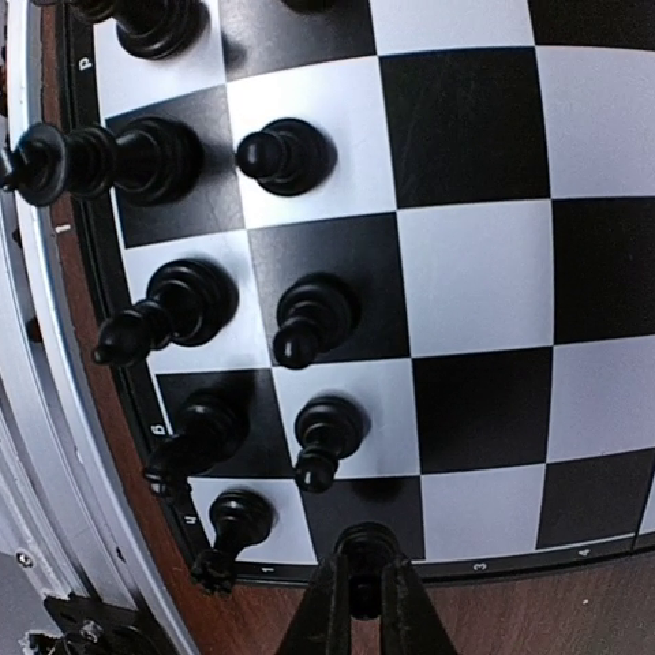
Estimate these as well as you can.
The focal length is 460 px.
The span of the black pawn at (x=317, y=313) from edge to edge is 1.5cm.
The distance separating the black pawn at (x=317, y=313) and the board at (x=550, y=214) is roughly 5.1cm.
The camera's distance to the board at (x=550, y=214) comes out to 8.7cm.
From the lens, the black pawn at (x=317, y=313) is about 9.0cm away.
